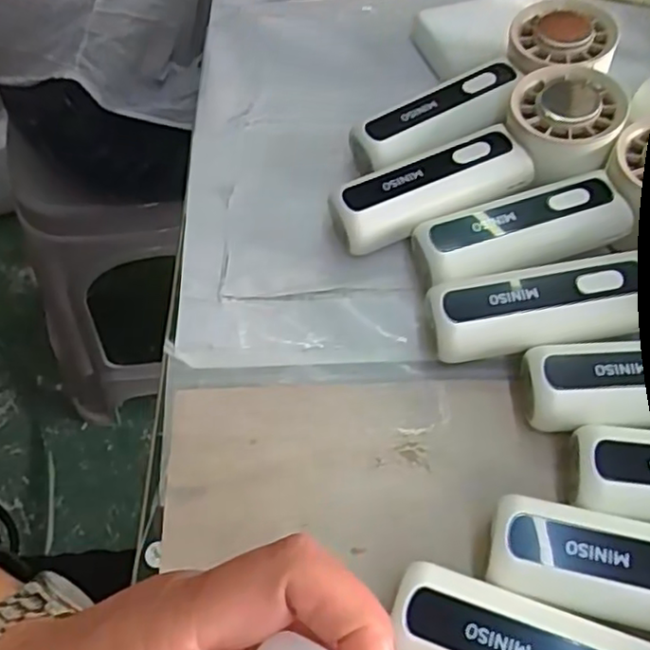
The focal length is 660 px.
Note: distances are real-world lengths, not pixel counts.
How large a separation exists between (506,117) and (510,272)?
94mm

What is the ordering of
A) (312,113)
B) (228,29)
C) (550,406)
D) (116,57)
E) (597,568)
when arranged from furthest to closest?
(116,57), (228,29), (312,113), (550,406), (597,568)

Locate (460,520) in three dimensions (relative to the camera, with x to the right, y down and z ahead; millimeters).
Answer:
(57, 82, 279)

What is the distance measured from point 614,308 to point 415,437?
105 mm

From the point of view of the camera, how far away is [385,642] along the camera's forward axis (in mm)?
173

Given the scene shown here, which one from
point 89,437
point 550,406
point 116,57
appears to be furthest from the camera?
point 89,437

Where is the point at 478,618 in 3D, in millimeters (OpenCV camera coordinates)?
(53, 102, 231)

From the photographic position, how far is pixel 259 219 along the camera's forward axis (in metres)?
0.36

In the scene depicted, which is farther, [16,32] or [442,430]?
[16,32]

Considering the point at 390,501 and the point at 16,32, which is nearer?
the point at 390,501

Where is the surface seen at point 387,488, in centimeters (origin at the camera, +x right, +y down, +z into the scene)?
(2.7, 7.0, 28.6)

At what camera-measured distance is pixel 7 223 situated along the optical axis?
1.26 metres

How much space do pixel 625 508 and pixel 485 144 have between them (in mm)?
186

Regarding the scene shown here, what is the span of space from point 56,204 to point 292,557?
0.64m

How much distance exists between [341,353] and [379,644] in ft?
0.53

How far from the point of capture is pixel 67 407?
3.505 feet

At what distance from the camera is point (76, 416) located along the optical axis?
1.07 m

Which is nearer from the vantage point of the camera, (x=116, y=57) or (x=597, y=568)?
(x=597, y=568)

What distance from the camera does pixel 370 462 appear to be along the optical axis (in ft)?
0.95

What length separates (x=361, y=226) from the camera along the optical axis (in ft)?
1.10

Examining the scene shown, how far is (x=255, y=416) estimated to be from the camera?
301 millimetres

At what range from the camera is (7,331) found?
1.16 m

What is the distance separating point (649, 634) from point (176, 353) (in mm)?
224
